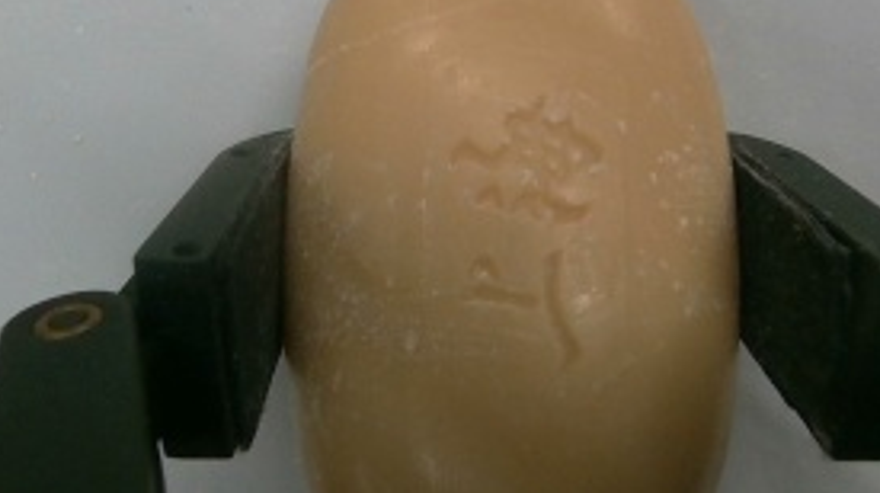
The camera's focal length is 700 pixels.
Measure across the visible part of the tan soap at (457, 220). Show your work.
Real size ≈ 4.9 cm
Edge pixels: (289, 220), (731, 220)
Size in pixels = 731 - 289 = 442 px
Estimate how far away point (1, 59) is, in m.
0.109
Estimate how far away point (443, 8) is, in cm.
7.3
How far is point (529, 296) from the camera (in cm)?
6.7
